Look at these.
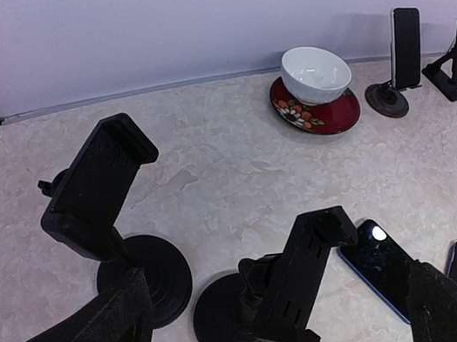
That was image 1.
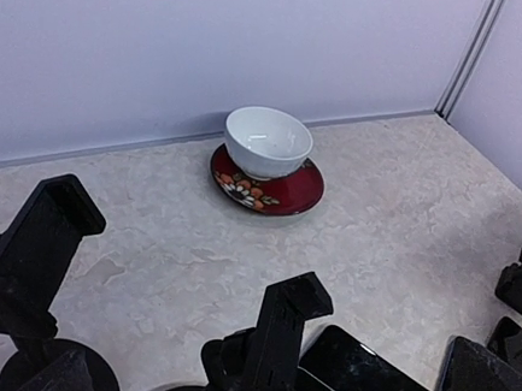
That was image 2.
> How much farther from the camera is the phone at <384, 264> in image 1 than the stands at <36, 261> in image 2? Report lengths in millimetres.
185 mm.
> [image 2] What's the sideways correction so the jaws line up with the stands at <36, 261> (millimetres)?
Left: 102 mm.
